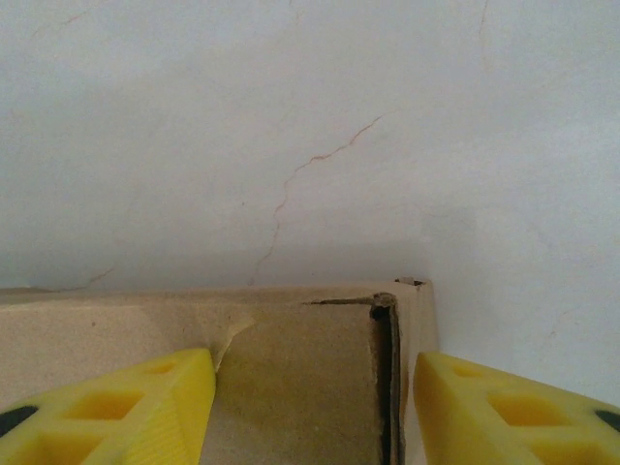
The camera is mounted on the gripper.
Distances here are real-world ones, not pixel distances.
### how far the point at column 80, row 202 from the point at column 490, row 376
Somewhere around 32.4 centimetres.

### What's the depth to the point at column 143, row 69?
Its depth is about 28.4 centimetres.

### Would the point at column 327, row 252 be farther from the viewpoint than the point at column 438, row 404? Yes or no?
Yes.

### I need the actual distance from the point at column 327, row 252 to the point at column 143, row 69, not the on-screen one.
It's about 19.7 centimetres.

